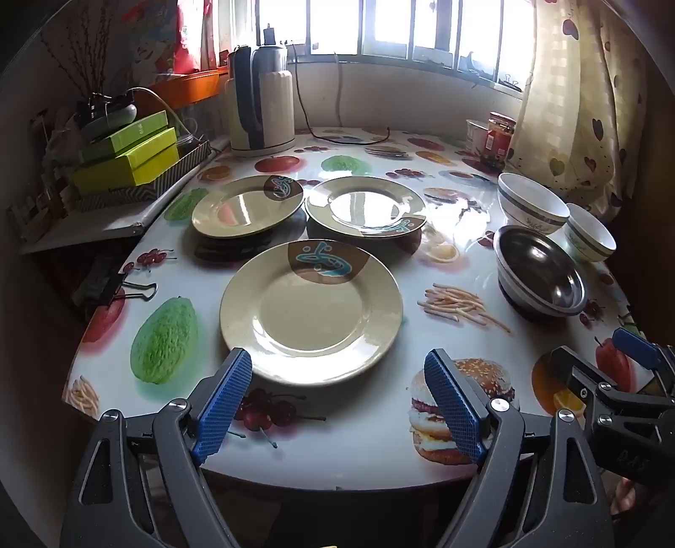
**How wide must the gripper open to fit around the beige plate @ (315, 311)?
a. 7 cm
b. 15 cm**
b. 15 cm

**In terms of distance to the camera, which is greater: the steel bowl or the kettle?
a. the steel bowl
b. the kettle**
b. the kettle

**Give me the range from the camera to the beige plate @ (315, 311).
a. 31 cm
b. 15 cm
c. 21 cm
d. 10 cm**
c. 21 cm

